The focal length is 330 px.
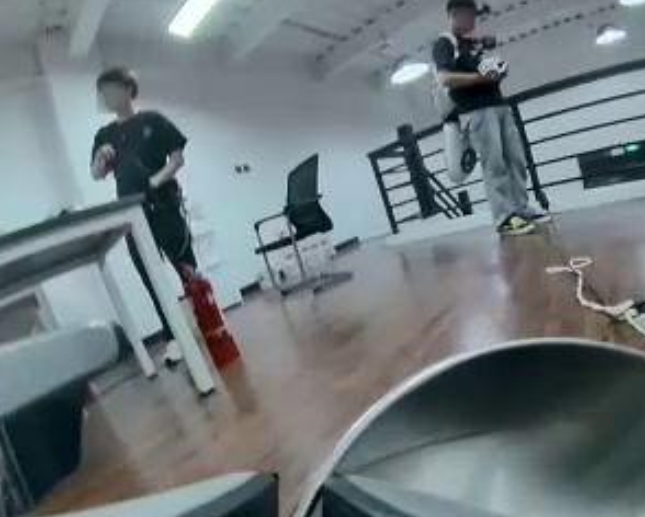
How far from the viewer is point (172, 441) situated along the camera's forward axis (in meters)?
0.835

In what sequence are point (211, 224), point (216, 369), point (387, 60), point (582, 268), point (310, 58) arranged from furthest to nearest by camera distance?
1. point (387, 60)
2. point (310, 58)
3. point (211, 224)
4. point (216, 369)
5. point (582, 268)

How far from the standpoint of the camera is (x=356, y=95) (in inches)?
214.93

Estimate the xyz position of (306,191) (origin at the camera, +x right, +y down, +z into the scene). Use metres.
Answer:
(-0.121, -0.508, 2.501)

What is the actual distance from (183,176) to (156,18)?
162.0cm

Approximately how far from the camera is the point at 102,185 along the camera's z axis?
2374 millimetres

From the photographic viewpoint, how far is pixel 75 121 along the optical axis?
2.260m

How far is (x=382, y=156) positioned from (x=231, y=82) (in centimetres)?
198.4

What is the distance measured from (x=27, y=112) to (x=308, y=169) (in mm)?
2424

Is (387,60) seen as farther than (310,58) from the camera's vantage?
Yes

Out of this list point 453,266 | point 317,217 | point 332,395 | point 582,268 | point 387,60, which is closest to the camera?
point 332,395

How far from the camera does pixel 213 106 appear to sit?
3.459 meters

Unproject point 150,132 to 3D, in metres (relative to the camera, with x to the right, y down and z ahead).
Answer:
(-0.950, -0.732, 1.698)

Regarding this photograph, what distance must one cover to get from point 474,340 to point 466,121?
165.9 cm

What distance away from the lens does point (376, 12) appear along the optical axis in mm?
4026

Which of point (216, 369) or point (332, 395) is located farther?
point (216, 369)

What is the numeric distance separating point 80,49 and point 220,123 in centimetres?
159.8

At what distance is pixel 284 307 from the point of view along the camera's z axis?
2.179 m

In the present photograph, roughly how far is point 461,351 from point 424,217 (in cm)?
344.2

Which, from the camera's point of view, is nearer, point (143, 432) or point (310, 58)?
point (143, 432)

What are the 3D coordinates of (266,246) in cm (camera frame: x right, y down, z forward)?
(-42.6, -9.6, 251.3)

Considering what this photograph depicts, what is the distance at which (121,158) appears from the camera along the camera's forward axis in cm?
168.8

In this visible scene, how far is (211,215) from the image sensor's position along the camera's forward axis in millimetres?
3279
